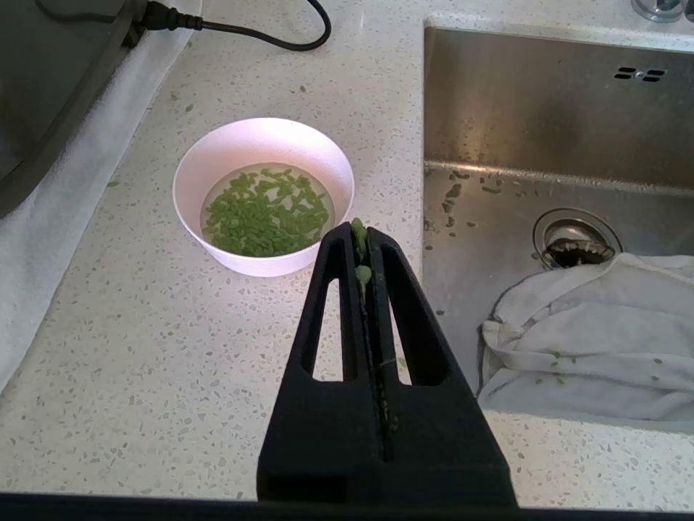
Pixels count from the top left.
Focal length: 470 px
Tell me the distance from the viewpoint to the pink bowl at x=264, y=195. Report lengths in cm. 33.2
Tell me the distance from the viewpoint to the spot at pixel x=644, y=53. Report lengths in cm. 44.8
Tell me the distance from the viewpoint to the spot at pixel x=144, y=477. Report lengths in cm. 25.7
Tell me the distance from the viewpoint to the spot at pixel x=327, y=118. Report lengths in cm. 40.3
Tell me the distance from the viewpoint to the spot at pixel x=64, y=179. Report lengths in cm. 34.8
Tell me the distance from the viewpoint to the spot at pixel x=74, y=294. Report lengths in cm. 30.9
